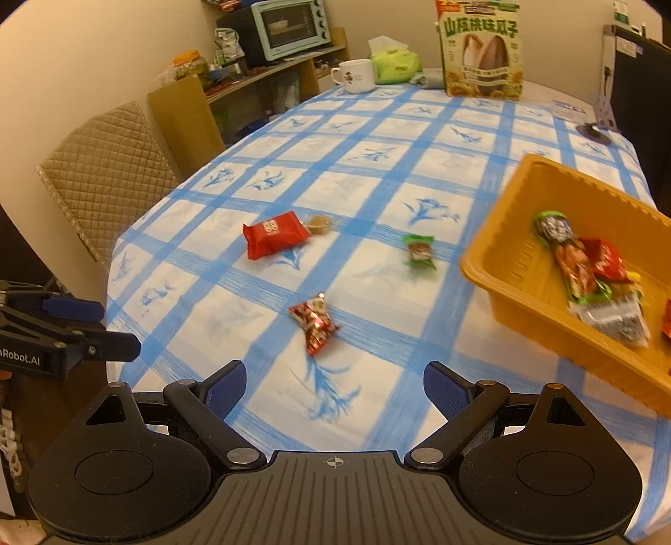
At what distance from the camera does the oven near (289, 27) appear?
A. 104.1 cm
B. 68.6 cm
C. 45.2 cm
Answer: A
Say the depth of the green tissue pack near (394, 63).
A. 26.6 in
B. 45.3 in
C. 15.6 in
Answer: A
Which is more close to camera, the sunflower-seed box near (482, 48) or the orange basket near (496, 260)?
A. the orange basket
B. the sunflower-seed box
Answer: A
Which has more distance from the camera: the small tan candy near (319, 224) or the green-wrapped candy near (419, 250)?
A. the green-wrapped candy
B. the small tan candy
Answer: B
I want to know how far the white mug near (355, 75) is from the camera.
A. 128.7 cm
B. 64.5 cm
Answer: B
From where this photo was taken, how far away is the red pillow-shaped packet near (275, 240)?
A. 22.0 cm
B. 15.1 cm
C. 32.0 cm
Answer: C
